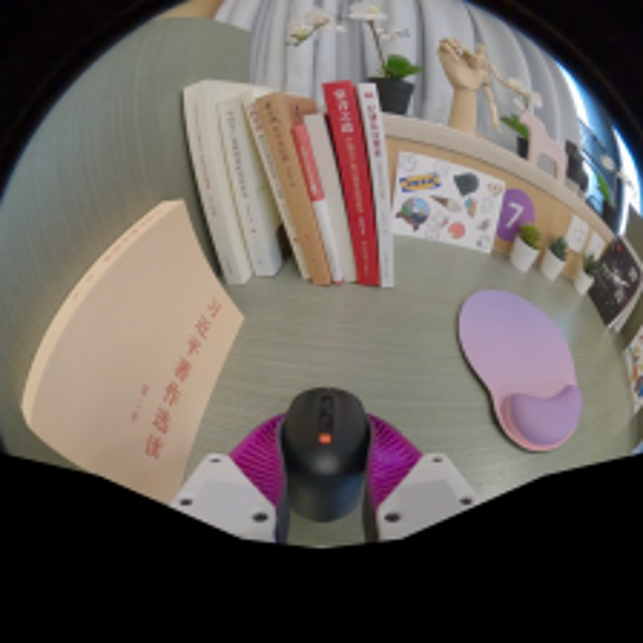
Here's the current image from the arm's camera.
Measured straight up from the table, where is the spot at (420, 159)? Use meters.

about 0.142 meters

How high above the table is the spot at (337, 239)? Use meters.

about 0.064 meters

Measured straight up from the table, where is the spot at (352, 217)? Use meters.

about 0.093 meters

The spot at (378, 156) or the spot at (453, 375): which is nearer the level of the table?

the spot at (453, 375)

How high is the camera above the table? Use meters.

about 0.207 meters

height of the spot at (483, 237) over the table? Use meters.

about 0.028 meters

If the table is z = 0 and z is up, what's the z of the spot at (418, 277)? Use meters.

about 0.000 meters

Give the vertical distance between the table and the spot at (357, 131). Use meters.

about 0.188 meters

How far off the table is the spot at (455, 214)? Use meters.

about 0.058 meters

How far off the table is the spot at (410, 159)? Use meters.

about 0.139 meters

